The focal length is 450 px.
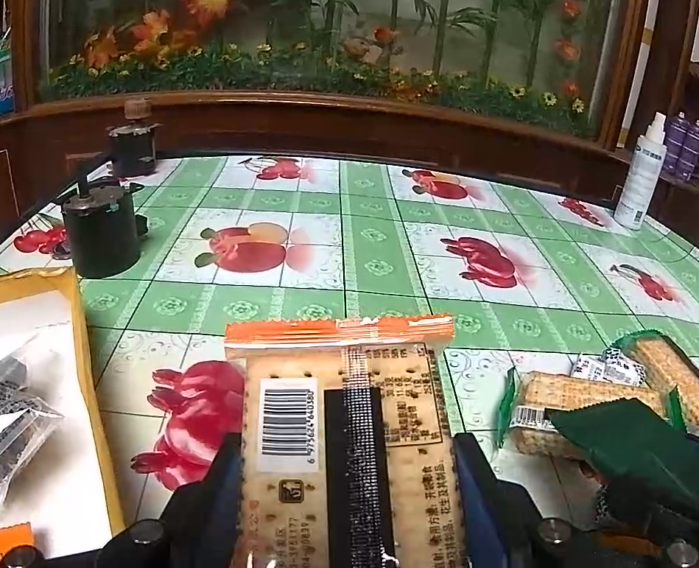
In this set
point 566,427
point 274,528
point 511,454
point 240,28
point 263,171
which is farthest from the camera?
point 240,28

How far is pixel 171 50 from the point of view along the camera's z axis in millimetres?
1058

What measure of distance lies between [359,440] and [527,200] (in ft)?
1.76

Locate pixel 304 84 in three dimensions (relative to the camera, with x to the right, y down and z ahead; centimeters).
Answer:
(-12.5, -56.2, 118.2)

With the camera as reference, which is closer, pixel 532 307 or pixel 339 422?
pixel 339 422

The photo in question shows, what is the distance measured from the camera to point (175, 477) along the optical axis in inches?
7.16

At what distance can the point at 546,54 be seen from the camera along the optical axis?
1193mm

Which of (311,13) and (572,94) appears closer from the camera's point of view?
(311,13)

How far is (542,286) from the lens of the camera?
0.38 meters

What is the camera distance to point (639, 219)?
1.812 feet

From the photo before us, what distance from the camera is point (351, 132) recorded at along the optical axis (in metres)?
1.20

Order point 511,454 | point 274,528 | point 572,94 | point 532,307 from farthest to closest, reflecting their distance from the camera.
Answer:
point 572,94 > point 532,307 > point 511,454 > point 274,528

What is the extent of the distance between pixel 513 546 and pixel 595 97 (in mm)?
1542

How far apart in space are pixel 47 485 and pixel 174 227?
27.2 centimetres

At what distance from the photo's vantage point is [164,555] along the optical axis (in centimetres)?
6.7

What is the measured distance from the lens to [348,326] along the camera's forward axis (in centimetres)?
13.2

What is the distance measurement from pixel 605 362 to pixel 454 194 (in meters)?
0.31

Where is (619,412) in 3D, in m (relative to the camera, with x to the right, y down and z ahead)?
(0.113, 0.051, 0.159)

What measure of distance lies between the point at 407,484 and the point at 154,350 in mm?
202

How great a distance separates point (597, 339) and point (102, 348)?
35.4 centimetres

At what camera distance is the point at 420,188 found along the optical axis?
0.54m

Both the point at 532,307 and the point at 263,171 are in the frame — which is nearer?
the point at 532,307

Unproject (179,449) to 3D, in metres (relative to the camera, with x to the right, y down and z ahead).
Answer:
(-0.082, 0.078, 0.196)
